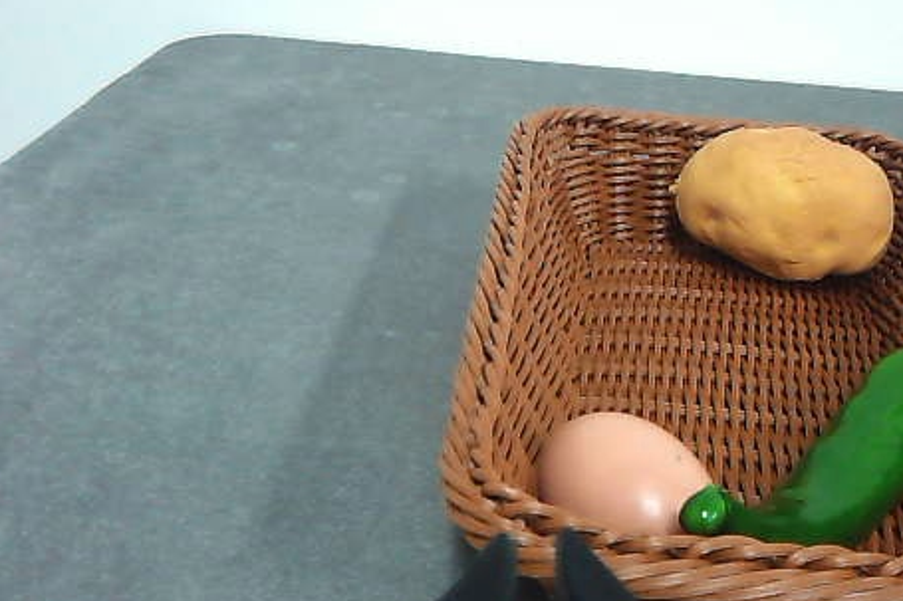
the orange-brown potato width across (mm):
91
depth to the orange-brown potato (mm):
372
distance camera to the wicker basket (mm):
309
